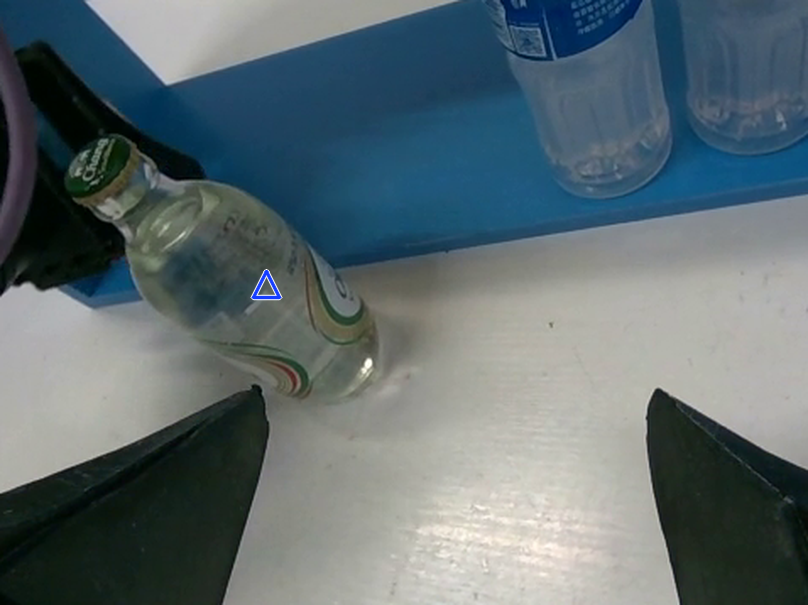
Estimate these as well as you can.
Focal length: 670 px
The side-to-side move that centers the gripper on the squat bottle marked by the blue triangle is 0.081 m to the left.
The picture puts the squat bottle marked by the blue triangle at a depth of 0.268 m.
